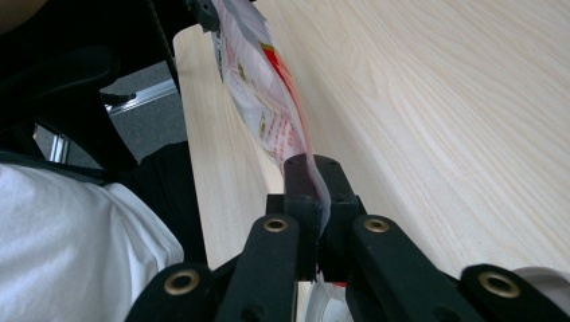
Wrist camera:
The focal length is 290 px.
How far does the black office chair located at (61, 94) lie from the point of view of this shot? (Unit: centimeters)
39.8 centimeters
